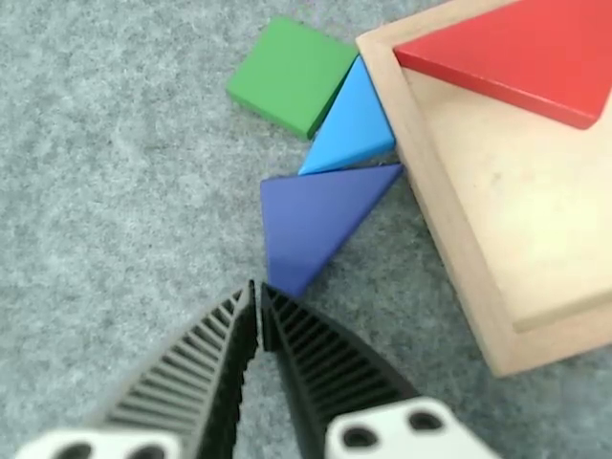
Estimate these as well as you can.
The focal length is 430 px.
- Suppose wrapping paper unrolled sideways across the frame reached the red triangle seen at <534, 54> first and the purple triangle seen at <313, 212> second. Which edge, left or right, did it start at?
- Right.
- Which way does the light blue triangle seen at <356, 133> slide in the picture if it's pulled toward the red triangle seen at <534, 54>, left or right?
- Right.
